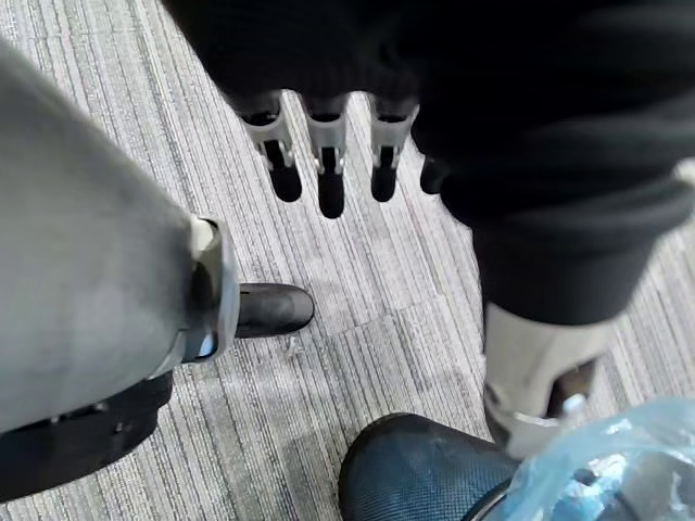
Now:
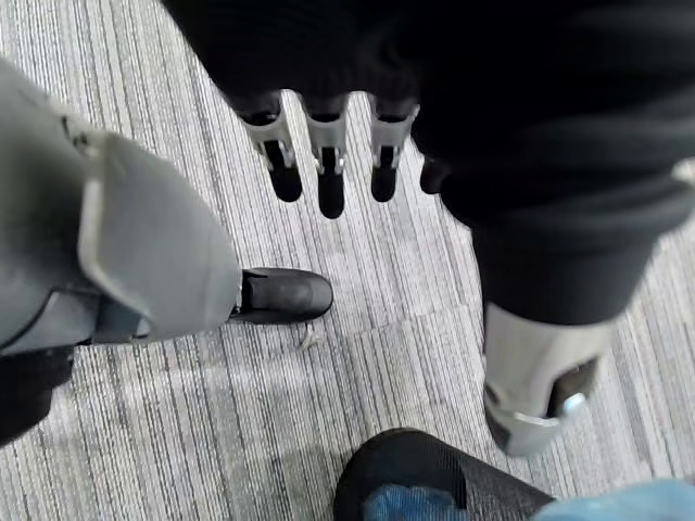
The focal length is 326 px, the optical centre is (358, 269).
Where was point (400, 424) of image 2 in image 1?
[390, 413]
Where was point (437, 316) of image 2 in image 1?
[416, 308]
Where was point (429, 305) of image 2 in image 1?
[408, 299]
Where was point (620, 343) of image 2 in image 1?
hidden
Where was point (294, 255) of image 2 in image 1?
[274, 264]
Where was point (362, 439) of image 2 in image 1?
[355, 431]
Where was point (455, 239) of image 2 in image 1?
[427, 233]
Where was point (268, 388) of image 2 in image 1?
[261, 392]
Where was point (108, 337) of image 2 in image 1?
moved
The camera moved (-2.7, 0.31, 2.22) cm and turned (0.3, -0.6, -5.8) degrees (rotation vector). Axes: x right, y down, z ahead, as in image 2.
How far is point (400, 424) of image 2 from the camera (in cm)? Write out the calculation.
In image 1: (390, 413)
Lens distortion: small
Corrected for the turn = (390, 413) rotated by (-0.3, 0.6, 5.8) degrees = (379, 418)
Parallax in x = 379 - 400 = -21 px
Pixels from centre = 379 - 358 = 21 px
Depth = (focal length × move right - pixels from centre × move ahead) / parallax = (326 × (-2.7) - 21 × 2.22) / (-21) = (-880.2 - 46.62) / (-21) = -926.82 / (-21) = 44.1 cm
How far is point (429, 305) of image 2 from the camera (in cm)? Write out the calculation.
In image 1: (408, 299)
Lens distortion: small
Corrected for the turn = (408, 299) rotated by (-0.3, 0.6, 5.8) degrees = (408, 306)
Parallax in x = 408 - 429 = -21 px
Pixels from centre = 408 - 358 = 50 px
Depth = (focal length × move right - pixels from centre × move ahead) / parallax = (326 × (-2.7) - 50 × 2.22) / (-21) = (-880.2 - 111) / (-21) = -991.2 / (-21) = 47.2 cm
